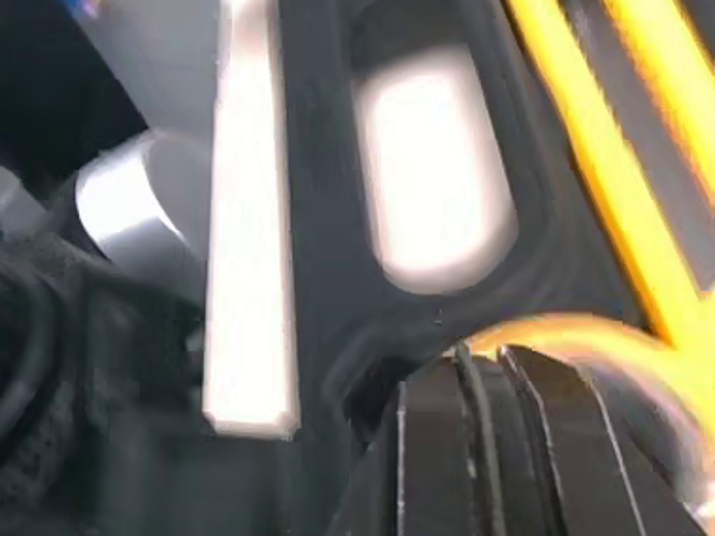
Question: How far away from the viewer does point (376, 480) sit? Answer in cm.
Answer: approximately 6.7 cm

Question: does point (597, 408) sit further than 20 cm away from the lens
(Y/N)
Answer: N

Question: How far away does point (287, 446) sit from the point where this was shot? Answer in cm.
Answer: approximately 11.3 cm

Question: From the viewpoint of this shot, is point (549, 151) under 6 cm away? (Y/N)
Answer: N

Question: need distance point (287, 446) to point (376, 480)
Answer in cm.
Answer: approximately 4.9 cm

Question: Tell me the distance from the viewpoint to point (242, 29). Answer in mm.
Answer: approximately 202 mm

